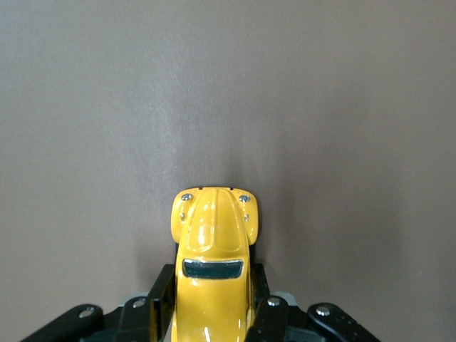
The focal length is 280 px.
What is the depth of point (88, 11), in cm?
15.3
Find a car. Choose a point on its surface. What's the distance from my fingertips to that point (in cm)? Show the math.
Where the fingertips would meet: pixel (212, 278), depth ≈ 16.4 cm
Car: pixel (214, 264), depth ≈ 12.6 cm
Forward = object depth − fingertip depth = 12.6 − 16.4 = -3.8 cm
Right of the fingertips ≈ 0.3 cm
Down from the fingertips ≈ -2.1 cm
Total distance = √(forward² + right² + down²) = √((-3.8)² + 0.3² + (-2.1)²) = 4.4 cm
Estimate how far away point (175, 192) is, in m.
0.156
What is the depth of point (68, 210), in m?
0.156
